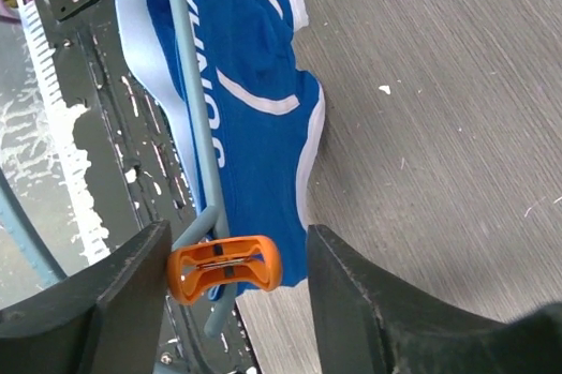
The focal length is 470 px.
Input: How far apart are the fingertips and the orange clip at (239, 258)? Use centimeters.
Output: roughly 1.2 cm
